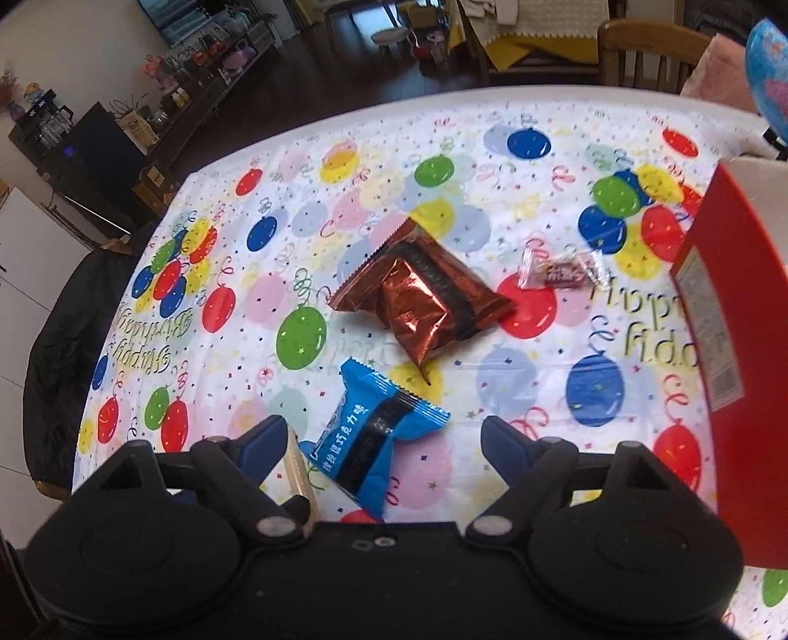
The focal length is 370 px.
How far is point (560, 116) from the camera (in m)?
0.31
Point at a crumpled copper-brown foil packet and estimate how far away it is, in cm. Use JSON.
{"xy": [418, 295], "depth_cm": 21.2}
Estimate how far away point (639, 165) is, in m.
0.26
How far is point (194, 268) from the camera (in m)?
0.37
